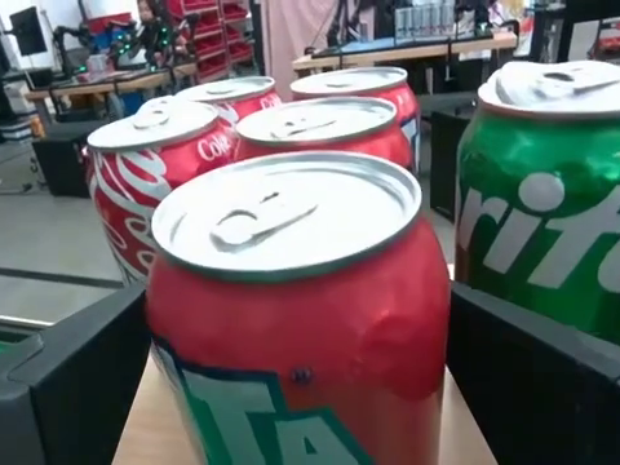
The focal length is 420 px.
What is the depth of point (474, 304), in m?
0.09
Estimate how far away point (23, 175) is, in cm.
410.6
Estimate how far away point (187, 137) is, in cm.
15.0
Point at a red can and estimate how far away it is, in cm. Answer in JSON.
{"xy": [296, 304], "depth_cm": 7.1}
